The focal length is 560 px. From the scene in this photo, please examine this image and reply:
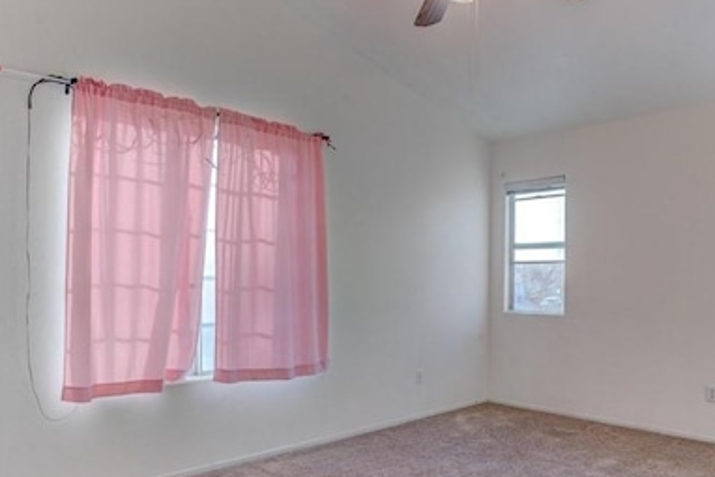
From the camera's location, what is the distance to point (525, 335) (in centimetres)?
527

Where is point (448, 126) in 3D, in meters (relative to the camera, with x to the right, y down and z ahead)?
(0.83, -0.99, 5.26)

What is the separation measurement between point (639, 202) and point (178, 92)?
3589 mm

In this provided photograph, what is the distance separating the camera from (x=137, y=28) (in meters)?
3.41

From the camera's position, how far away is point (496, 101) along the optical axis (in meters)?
4.86

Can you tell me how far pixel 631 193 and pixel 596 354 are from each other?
138 cm

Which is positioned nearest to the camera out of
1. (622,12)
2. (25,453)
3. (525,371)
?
(25,453)

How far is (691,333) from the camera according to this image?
4.23 meters

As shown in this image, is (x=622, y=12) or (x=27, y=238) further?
(x=622, y=12)

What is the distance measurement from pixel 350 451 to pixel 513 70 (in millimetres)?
3052

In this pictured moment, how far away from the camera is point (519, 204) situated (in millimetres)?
5517

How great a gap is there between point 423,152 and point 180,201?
2.36m

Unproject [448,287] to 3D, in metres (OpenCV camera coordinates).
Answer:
(0.83, 0.46, 5.14)

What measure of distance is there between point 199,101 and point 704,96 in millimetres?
3581

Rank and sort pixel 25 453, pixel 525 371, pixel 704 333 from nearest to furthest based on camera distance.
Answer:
1. pixel 25 453
2. pixel 704 333
3. pixel 525 371

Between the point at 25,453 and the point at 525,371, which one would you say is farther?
the point at 525,371

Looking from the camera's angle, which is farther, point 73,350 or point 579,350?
point 579,350

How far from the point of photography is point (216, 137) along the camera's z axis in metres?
3.63

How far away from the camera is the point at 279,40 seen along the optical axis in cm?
408

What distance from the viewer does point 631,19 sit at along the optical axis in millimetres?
3572

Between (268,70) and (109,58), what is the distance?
1.07m

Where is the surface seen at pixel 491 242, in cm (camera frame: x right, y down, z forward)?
(133, 6, 558)

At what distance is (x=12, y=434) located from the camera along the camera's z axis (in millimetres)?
2783
